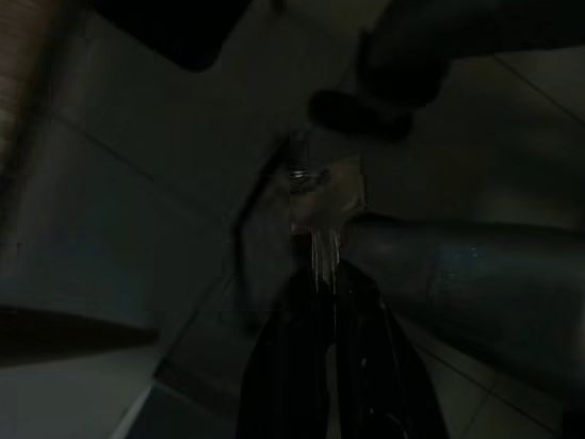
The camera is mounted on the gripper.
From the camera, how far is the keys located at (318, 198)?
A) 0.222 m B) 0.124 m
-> B) 0.124 m
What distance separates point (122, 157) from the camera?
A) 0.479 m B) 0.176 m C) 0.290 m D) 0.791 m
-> D) 0.791 m
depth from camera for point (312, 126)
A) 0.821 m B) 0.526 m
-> A) 0.821 m
